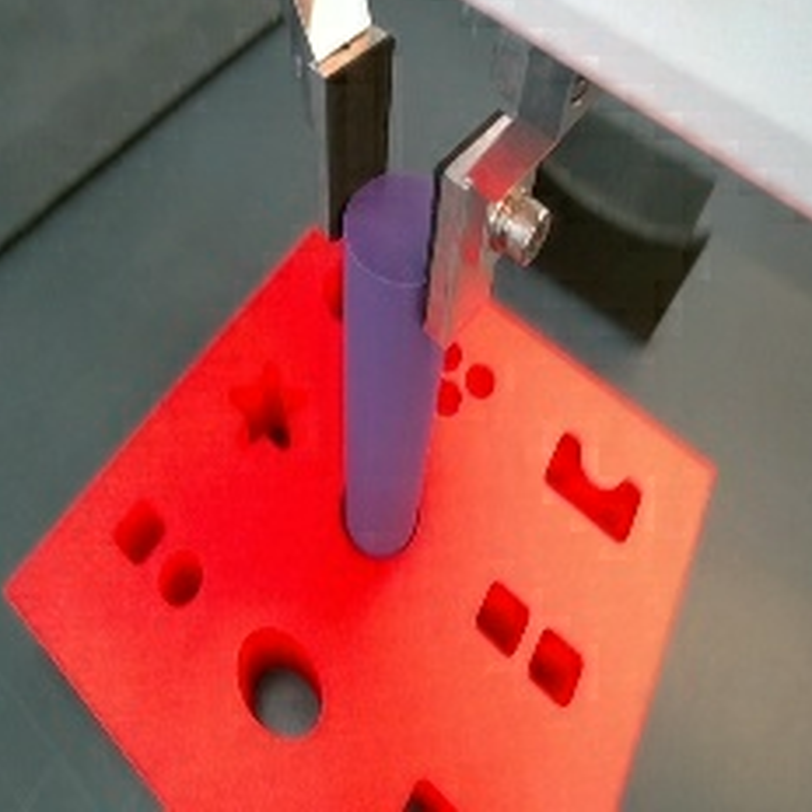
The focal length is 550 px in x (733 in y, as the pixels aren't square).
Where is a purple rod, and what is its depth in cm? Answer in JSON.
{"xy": [390, 365], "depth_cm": 15.8}
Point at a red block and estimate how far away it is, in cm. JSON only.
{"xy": [509, 659], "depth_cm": 21.9}
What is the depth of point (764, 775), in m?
0.250
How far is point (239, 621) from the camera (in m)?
0.220
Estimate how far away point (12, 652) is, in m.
0.257
